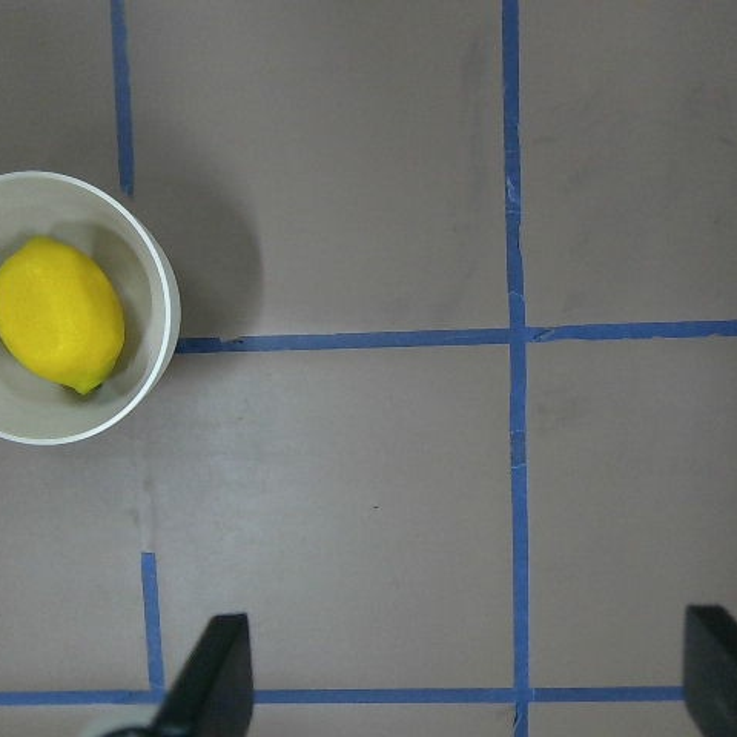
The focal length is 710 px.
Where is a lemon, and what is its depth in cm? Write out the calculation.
Position in the image: (59, 315)
Edges: (5, 260), (115, 369)
Apparent size = sqrt((115 - 5)^2 + (369 - 260)^2) = 155 px
Real size ≈ 8.6 cm
Depth = focal length * real size / apparent size = 710 * 8.6 / 155 = 39.4 cm
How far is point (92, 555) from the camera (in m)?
0.478
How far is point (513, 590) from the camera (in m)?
0.466
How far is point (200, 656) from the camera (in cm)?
12.7
